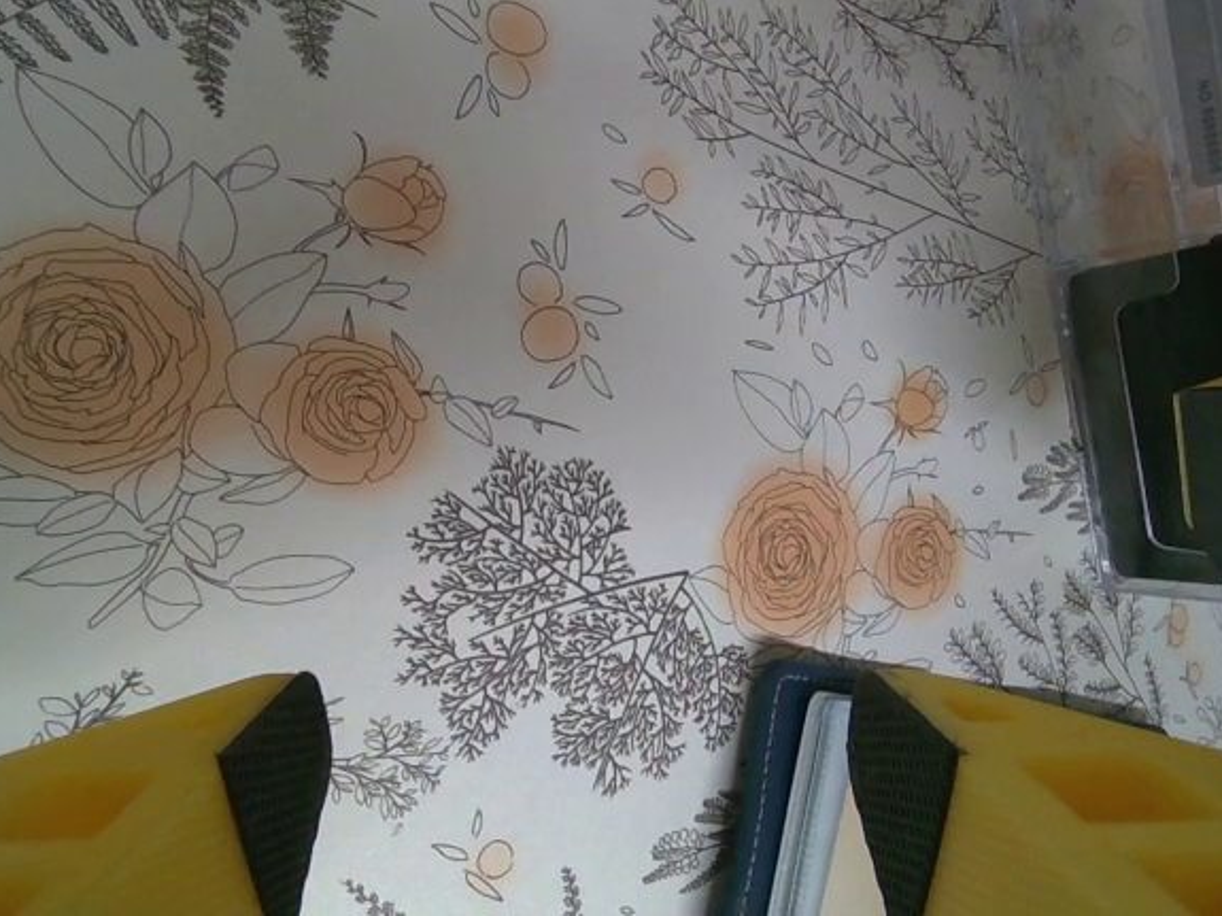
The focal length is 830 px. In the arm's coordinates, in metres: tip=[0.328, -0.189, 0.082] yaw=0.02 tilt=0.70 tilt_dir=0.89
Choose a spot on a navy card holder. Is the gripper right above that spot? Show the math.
Navy card holder: pixel (770, 789)
Going straight down, the gripper lands at: (416, 615)
Error right in the image ≈ 0.075 m
Error up in the image ≈ -0.045 m
Image right, in the arm's axes = (cos(yaw), sin(yaw)) = (cos(0.02), sin(0.02)) = (1.000, 0.020)
Image up, in the arm's axes = (-sin(yaw), cos(yaw)) = (-0.020, 1.000)
Move = error right × image right + error up × image up = 0.075 × (1.000, 0.020) + (-0.045) × (-0.020, 1.000) = (0.076, -0.043) m
New position = tip + move = (0.328, -0.189) + (0.076, -0.043) = (0.404, -0.232) m
Length of the move = √(0.076² + (-0.043)²) = 0.087 m
Lined up (within 0.02 m)? 0.087 ≥ 0.02, so no
